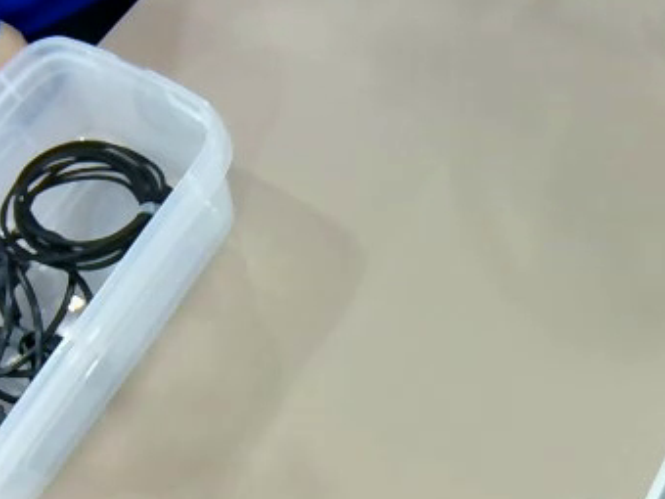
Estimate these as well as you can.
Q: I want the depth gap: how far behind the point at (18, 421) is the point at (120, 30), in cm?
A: 28.4 cm.
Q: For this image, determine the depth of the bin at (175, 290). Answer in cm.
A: 49.6 cm.
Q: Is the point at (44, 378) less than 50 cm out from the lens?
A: Yes.
